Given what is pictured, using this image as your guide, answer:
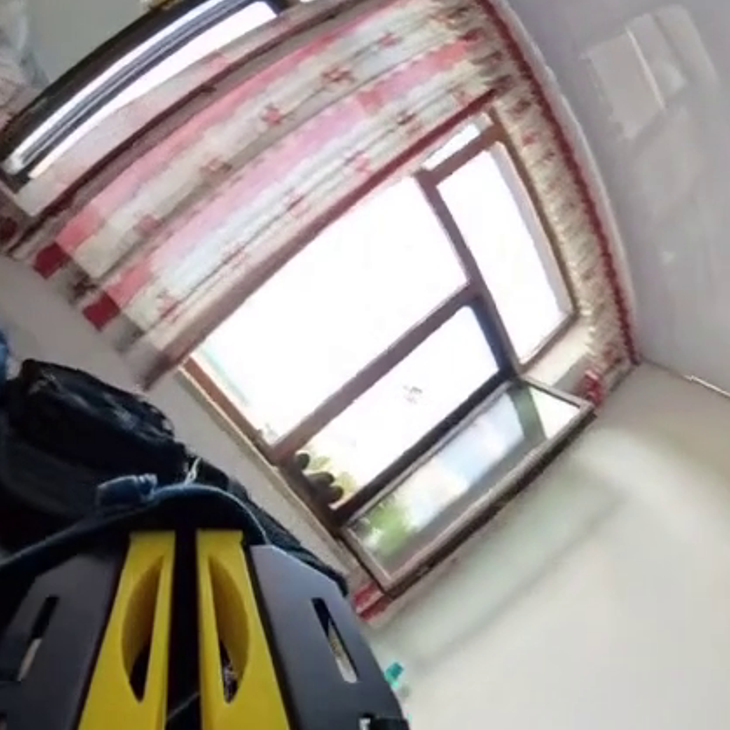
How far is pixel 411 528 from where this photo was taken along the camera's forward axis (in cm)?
376.5

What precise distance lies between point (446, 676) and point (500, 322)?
8.537ft

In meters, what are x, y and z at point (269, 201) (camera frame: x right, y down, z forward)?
(-0.454, -0.886, 2.626)

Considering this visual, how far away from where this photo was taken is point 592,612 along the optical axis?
2.925 m

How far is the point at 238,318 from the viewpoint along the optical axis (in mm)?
2981

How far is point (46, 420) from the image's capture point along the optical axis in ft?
2.509

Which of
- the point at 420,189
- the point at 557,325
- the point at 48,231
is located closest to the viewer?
the point at 48,231

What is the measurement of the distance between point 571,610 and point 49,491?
331.2 cm

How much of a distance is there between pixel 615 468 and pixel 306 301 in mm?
2625

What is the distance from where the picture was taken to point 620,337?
13.948 ft

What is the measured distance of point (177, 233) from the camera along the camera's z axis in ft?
7.910

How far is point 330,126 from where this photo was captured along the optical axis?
2.702m

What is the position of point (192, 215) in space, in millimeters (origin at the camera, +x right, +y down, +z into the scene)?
(-812, -797, 2427)

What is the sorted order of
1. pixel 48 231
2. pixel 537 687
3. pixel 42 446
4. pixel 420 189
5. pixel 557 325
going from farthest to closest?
pixel 557 325, pixel 420 189, pixel 537 687, pixel 48 231, pixel 42 446

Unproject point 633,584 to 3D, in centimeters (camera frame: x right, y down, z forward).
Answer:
(189.4, 125.3, 294.8)

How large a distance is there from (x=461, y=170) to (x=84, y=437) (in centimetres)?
329.3

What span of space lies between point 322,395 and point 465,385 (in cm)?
124.1

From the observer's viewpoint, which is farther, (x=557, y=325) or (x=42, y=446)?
(x=557, y=325)

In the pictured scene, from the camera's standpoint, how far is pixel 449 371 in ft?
12.924

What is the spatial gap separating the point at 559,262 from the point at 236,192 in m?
2.614

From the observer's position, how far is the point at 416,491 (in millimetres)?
3866

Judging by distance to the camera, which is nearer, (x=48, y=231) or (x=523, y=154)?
(x=48, y=231)

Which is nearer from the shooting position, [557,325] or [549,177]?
[549,177]
